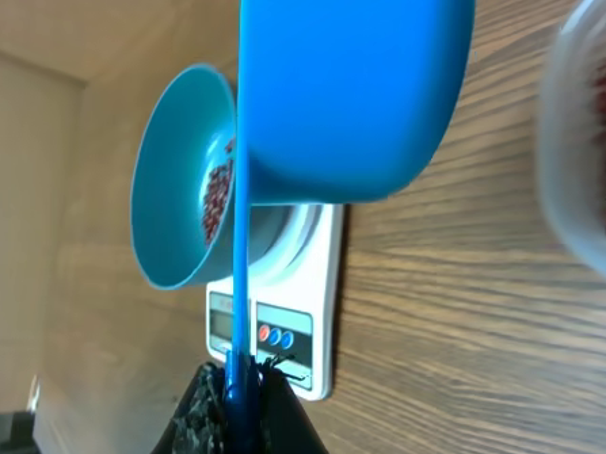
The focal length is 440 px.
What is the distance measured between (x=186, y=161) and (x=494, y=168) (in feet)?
0.828

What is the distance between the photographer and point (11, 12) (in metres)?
0.694

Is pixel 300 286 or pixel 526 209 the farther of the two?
pixel 300 286

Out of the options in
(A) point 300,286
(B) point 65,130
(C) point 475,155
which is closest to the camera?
(C) point 475,155

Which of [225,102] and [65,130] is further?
[65,130]

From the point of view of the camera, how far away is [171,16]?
0.642 m

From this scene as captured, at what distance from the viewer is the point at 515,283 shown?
9.36 inches

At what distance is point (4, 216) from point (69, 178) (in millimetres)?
163

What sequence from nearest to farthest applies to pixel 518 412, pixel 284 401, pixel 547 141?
pixel 284 401
pixel 547 141
pixel 518 412

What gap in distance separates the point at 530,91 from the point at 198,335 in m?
0.363

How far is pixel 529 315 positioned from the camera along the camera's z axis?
0.757 ft

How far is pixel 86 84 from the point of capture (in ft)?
3.211

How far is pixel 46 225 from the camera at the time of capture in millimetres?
941

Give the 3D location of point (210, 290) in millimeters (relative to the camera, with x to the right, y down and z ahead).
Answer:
(-88, 61, 411)

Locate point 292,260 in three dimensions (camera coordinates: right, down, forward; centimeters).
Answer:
(-0.9, 2.5, 32.2)

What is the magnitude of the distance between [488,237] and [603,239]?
9.5cm

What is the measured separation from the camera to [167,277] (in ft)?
1.108

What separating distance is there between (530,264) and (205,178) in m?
0.268

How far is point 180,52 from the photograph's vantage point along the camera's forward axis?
598mm

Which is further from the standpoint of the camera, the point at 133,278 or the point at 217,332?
the point at 133,278

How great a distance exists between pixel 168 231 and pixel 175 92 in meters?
0.119

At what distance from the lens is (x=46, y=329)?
937mm

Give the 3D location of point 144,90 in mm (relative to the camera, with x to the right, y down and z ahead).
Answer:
(-255, -220, 684)
